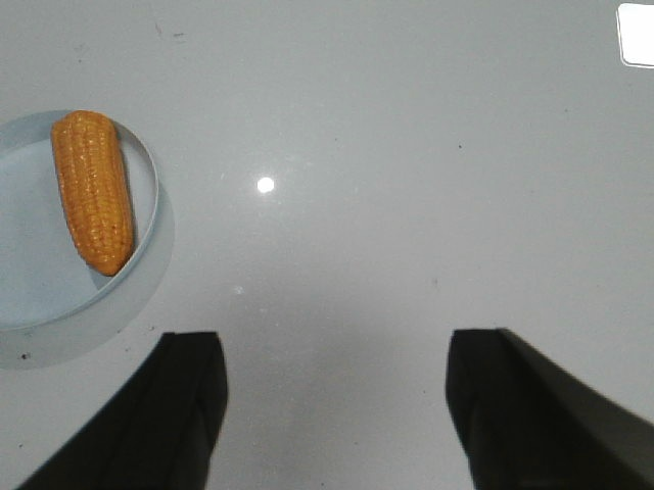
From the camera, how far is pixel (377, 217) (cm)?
38.1 centimetres
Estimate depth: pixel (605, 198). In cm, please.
37.9 centimetres
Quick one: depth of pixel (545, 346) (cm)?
33.5 centimetres
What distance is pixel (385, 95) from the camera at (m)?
0.431 metres
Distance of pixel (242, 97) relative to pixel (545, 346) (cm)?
30.7 centimetres
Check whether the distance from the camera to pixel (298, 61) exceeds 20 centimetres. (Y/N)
Y
